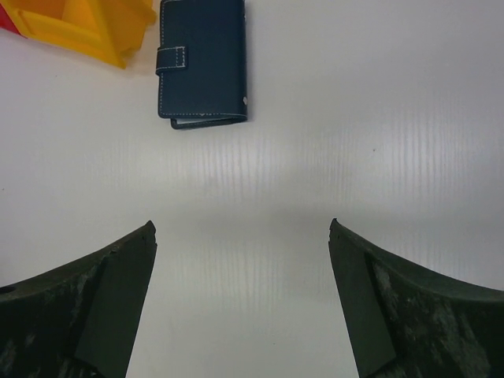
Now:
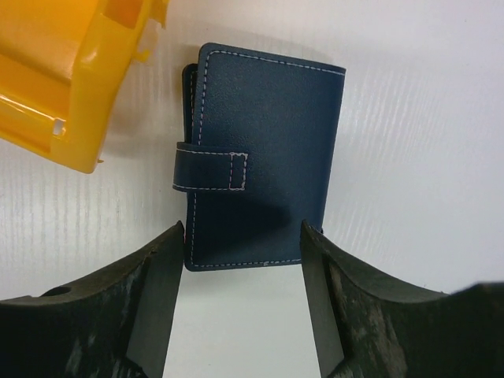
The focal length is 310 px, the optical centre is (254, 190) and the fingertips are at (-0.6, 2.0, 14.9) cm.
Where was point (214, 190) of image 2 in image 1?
[169, 68]
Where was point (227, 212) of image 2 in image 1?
[179, 82]
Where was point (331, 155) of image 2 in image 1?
[245, 46]
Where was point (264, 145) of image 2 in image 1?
[197, 41]
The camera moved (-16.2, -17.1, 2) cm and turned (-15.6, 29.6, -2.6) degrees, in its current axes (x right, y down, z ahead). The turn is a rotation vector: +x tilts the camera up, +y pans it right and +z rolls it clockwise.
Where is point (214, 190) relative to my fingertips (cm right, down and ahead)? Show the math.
Same point in image 1: (169, 68)
Lens distortion: small
Corrected for the turn = (169, 68) rotated by (15.6, -29.6, 2.6) degrees = (-94, -140)
Shift in y = -140 - 190 = -330 px
Pixels from centre = -140 - 190 = -330 px
Depth = (focal length · move down - pixels from centre · move ahead) / shift = (310 · (-17.1) - (-330) · 2) / (-330) = (-5301 - (-660)) / (-330) = -4641 / (-330) = 14.1 cm
Right of the camera = (x - centre x) · depth / focal length = (214 - 254) · 14.1 / 310 = -1.8 cm
Down from the camera = (y - centre y) · depth / focal length = (190 - 190) · 14.1 / 310 = 0.0 cm
Offset = (right, down, depth) - fingertips = (-1.8, 0.0, 14.1) - (-0.6, 2.0, 14.9) = (-1.2, -2.0, -0.8) cm
If I closed now, would that point be between the fingertips? no
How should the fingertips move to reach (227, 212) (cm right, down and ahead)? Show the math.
Same point in image 1: (179, 82)
Lens distortion: small
Corrected for the turn = (179, 82) rotated by (15.6, -29.6, 2.6) degrees = (-68, -104)
Shift in y = -104 - 212 = -316 px
Pixels from centre = -104 - 190 = -294 px
Depth = (focal length · move down - pixels from centre · move ahead) / shift = (310 · (-17.1) - (-294) · 2) / (-316) = (-5301 - (-588)) / (-316) = -4713 / (-316) = 14.9 cm
Right of the camera = (x - centre x) · depth / focal length = (227 - 254) · 14.9 / 310 = -1.3 cm
Down from the camera = (y - centre y) · depth / focal length = (212 - 190) · 14.9 / 310 = 1.1 cm
Offset = (right, down, depth) - fingertips = (-1.3, 1.1, 14.9) - (-0.6, 2.0, 14.9) = (-0.7, -0.9, 0.0) cm
If I closed now, would that point be between the fingertips? maybe
